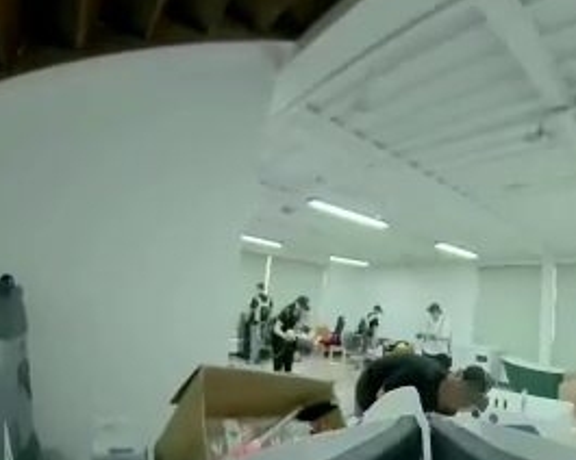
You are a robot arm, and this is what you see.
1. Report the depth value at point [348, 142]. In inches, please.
around 109.9 inches
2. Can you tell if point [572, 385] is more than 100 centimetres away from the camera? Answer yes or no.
yes
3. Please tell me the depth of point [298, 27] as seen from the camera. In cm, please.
around 170.4 centimetres
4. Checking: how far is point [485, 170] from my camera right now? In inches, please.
around 108.2 inches
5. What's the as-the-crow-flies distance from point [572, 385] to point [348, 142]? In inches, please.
around 171.8 inches
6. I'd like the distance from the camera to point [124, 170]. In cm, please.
around 135.6 centimetres
